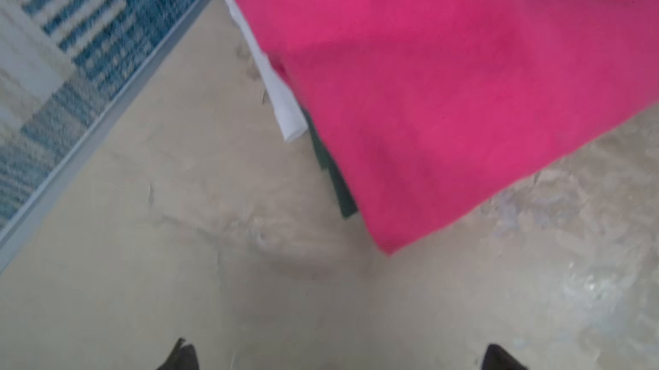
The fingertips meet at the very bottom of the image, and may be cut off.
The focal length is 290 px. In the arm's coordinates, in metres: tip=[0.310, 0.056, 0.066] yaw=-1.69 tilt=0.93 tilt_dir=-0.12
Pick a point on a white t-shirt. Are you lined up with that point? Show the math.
White t-shirt: at (285, 104)
Where the gripper would land, going straight down: (338, 354)
Error right in the picture ≈ -0.035 m
Error up in the picture ≈ 0.142 m
Picture right, in the arm's axes = (cos(yaw), sin(yaw)) = (cos(-1.69), sin(-1.69)) = (-0.119, -0.993)
Picture up, in the arm's axes = (-sin(yaw), cos(yaw)) = (0.993, -0.119)
Move = error right · picture right + error up · picture up = -0.035 · (-0.119, -0.993) + 0.142 · (0.993, -0.119) = (0.145, 0.018) m
New position = tip + move = (0.310, 0.056) + (0.145, 0.018) = (0.455, 0.074) m
Length of the move = √(0.145² + 0.018²) = 0.146 m
Lined up (within 0.02 m)? 0.146 ≥ 0.02, so no
